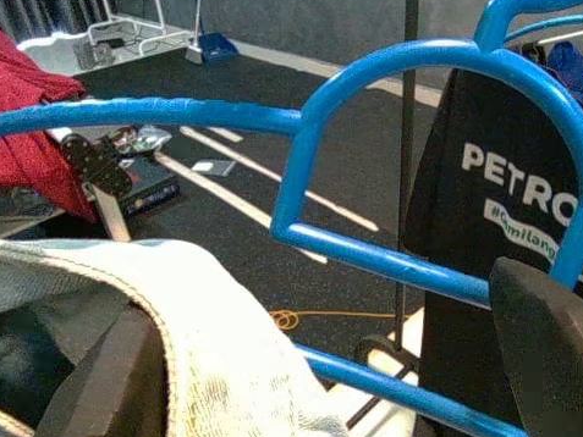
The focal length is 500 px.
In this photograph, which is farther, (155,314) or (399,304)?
(399,304)

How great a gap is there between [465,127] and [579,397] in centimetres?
53.8

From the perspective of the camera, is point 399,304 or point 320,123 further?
point 399,304

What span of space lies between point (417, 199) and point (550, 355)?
0.609 metres

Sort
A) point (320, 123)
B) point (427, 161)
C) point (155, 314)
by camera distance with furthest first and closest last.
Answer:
point (427, 161), point (320, 123), point (155, 314)

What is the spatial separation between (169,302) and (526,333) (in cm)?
6.4

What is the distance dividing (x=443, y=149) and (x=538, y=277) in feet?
1.781

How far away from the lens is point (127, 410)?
0.071m

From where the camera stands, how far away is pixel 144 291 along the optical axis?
3.51 inches

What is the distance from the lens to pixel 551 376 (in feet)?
0.251

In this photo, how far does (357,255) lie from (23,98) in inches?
44.64

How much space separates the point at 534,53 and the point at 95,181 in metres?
0.873

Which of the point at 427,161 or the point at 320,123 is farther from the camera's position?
the point at 427,161

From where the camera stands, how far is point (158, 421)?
3.12 inches

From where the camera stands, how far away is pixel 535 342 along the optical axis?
82 millimetres

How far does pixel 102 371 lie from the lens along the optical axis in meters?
0.073

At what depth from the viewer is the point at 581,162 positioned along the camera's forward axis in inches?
5.29

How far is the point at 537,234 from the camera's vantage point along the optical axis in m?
0.522

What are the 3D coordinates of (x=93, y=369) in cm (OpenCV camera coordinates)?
(-2.9, 2.2, 7.4)

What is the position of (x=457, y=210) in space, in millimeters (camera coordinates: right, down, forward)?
(208, -10, 607)

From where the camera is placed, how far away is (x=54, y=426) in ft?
0.222

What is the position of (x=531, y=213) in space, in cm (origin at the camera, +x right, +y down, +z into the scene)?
(26.0, -0.6, 52.2)

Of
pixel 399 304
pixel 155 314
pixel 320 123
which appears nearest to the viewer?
pixel 155 314
